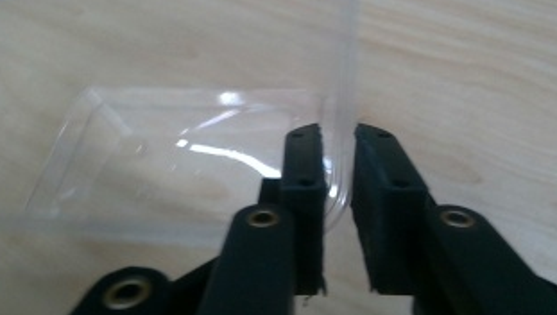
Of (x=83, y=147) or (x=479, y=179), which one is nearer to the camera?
(x=479, y=179)

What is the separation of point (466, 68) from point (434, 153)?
0.178 ft

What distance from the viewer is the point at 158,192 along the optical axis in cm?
19.0

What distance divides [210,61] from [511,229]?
0.556 feet

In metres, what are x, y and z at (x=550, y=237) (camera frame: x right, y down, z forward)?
(0.108, 0.032, 0.149)

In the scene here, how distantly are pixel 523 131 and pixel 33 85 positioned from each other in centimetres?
26.6

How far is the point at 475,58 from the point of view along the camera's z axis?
0.196 m

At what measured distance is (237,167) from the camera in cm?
18.9

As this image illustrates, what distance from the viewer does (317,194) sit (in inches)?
3.06

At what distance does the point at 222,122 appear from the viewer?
0.203m

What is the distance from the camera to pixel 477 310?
0.052 m

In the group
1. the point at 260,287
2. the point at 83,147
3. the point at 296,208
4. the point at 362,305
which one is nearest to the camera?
the point at 260,287

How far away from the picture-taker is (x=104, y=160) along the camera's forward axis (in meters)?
0.204

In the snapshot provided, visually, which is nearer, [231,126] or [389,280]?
[389,280]

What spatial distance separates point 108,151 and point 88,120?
1.03 inches

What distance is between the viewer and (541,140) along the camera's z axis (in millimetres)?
169

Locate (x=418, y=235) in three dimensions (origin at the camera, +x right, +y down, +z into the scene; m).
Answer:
(0.028, 0.016, 0.077)

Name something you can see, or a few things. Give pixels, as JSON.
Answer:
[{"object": "clear plastic container", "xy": [179, 163]}]
